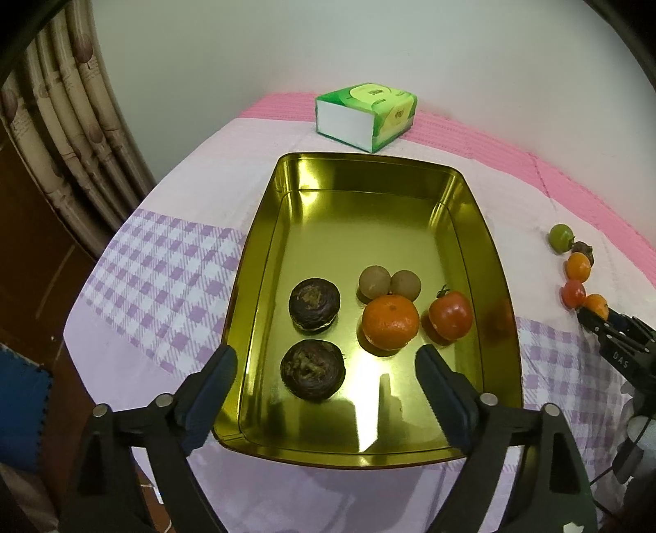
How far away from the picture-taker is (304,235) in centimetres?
22.4

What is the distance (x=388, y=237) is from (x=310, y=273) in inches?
3.11

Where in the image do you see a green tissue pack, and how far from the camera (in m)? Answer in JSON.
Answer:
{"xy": [365, 115], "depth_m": 0.260}

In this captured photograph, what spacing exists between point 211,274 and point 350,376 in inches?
5.59

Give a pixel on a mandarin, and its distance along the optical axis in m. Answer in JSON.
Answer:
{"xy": [390, 322], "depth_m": 0.152}

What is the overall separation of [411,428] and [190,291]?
204 millimetres

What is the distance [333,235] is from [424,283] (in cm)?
8.9

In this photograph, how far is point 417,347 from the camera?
17.2 centimetres

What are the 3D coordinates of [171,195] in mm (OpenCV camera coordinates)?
(-197, -107, 267)

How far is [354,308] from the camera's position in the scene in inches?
7.42

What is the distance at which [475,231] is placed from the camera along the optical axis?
7.26 inches

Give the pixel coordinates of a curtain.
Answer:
(65, 135)

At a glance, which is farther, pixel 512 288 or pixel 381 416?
pixel 512 288

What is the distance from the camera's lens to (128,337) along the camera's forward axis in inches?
6.85

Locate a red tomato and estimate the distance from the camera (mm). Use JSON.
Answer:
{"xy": [450, 315], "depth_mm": 157}

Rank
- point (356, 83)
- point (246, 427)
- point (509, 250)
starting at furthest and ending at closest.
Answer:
1. point (356, 83)
2. point (509, 250)
3. point (246, 427)

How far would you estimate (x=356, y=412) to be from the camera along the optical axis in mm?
150

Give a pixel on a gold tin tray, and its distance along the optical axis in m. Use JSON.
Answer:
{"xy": [262, 229], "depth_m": 0.186}

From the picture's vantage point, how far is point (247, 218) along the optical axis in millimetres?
238

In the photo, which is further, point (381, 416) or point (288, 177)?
point (288, 177)

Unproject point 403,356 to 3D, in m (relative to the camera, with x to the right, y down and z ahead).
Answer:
(0.055, 0.055, 0.169)

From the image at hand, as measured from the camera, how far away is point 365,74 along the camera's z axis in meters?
0.364
